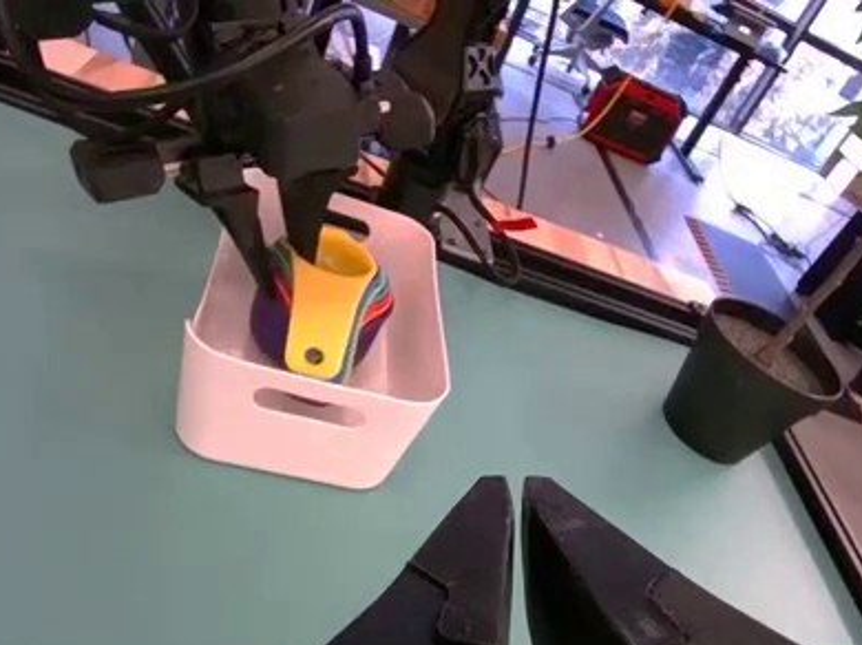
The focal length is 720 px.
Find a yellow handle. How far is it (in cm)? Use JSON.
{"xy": [330, 279], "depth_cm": 39.0}
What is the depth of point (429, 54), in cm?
51.3
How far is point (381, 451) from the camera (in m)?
0.396
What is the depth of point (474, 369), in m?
0.545
